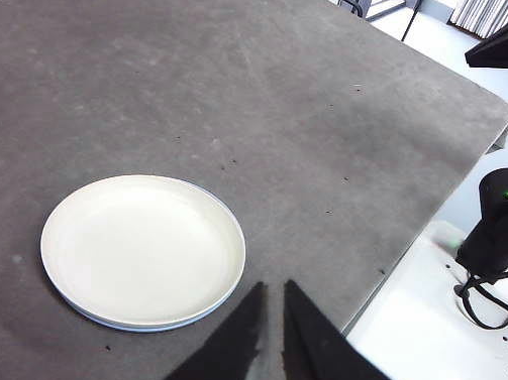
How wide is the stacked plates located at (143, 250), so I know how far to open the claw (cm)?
20.9cm.
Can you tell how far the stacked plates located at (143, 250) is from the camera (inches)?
19.9in.
